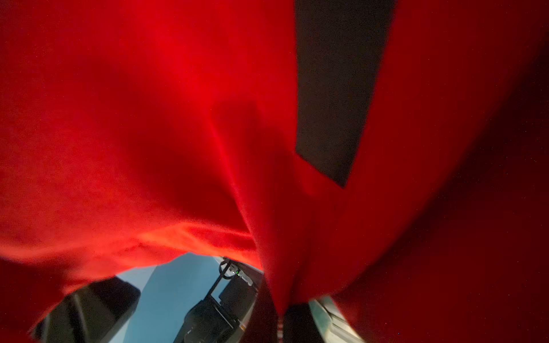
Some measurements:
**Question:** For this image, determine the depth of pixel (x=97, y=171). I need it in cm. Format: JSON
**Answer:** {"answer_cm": 5.8}

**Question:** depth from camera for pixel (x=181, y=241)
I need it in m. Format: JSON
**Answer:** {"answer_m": 0.105}

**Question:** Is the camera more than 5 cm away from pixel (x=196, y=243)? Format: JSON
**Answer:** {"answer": true}

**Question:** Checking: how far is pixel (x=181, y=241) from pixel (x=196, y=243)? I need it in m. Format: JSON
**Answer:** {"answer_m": 0.008}

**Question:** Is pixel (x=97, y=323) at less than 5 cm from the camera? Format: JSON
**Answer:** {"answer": false}

